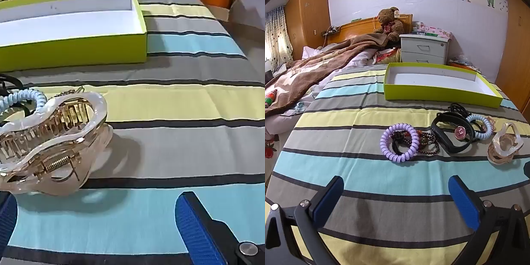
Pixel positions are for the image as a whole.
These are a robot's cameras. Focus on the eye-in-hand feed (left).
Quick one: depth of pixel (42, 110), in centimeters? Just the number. 16.6
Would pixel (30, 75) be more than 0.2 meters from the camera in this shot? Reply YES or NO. YES.
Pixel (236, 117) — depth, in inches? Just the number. 8.3
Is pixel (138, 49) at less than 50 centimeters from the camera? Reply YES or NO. YES.
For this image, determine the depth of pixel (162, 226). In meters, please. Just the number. 0.149
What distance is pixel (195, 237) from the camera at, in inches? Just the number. 3.7
